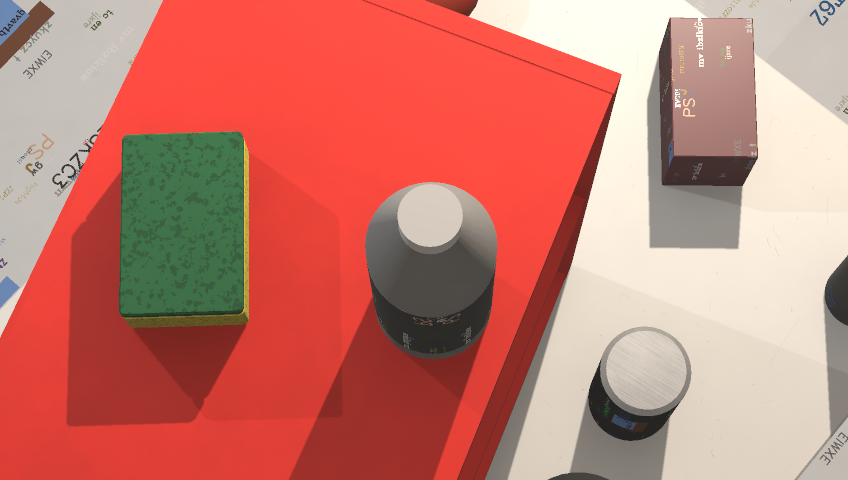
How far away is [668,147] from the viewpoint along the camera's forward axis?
1389mm

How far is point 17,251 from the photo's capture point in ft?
6.92

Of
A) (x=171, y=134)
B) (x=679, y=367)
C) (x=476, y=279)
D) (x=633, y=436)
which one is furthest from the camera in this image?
(x=633, y=436)

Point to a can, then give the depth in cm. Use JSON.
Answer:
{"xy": [639, 383], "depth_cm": 126.5}

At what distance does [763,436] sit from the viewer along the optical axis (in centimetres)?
137.6

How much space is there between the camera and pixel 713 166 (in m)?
1.38

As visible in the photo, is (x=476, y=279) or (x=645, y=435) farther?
(x=645, y=435)

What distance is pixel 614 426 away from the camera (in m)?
1.33

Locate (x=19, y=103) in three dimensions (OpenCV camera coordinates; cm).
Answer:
(-49.8, -16.8, 216.1)

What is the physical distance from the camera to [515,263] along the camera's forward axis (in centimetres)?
97.4

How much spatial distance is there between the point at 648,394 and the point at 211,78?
433 mm

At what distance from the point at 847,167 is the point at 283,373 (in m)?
0.65

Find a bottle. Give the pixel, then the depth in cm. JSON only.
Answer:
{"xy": [432, 269], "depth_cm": 82.7}

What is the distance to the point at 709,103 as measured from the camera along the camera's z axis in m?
1.37

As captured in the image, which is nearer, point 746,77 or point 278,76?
point 278,76

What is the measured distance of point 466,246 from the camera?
829 mm

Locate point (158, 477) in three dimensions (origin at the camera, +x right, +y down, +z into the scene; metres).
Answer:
(-0.143, 0.128, 0.945)

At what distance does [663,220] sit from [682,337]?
0.10 m

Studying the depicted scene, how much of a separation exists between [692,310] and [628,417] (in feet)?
0.52
